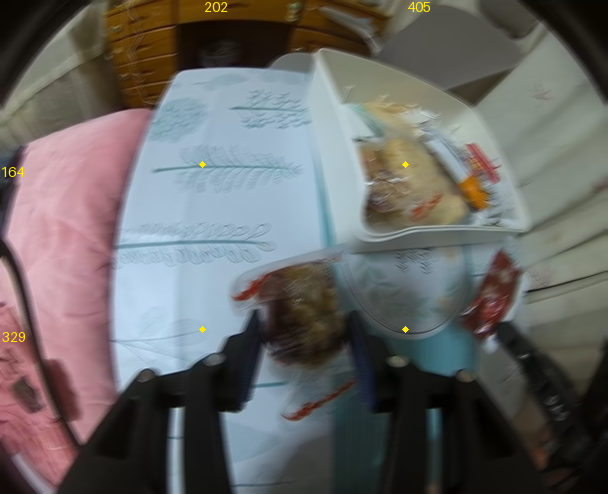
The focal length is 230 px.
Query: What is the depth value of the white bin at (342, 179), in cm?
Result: Around 18.5 cm
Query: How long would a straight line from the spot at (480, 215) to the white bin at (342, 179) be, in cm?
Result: Around 20.2 cm
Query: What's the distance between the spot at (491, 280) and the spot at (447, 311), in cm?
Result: Around 10.4 cm
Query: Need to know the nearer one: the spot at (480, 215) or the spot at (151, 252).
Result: The spot at (151, 252)
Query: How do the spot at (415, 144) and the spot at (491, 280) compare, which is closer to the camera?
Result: The spot at (491, 280)
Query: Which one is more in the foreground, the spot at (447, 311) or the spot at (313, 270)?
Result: The spot at (313, 270)
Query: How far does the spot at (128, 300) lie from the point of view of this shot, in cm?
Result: Around 16.9 cm
